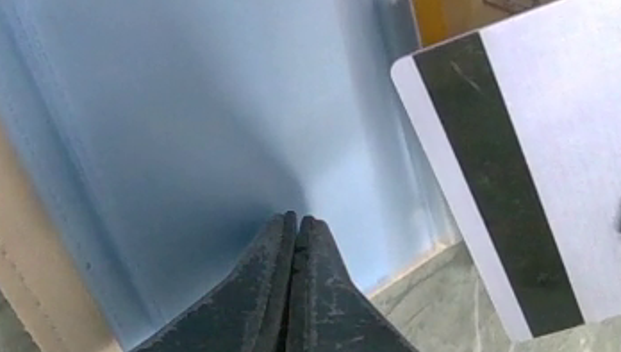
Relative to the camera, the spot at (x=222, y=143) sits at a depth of 14.0 cm.
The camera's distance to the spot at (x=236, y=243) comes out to 14.7 cm.
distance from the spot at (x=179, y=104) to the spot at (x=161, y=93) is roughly 0.4 cm
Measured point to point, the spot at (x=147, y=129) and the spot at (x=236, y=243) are 3.0 cm apart.
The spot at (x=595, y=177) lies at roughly 15.5 cm from the camera.
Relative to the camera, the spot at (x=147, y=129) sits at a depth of 13.1 cm.
